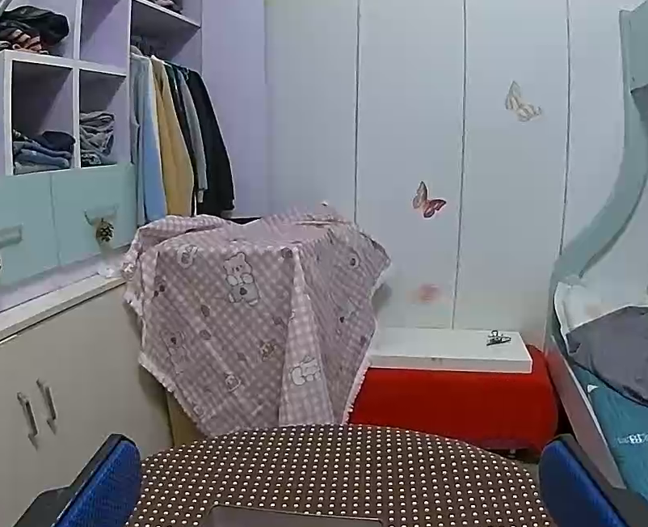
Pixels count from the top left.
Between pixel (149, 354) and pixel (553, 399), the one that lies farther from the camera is pixel (553, 399).
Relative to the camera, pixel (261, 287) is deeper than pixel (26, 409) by 0.36 m.
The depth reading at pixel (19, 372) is 0.87 m.
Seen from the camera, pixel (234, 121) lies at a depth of 1.83 m.
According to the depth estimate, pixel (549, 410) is 1.52 m from the camera.
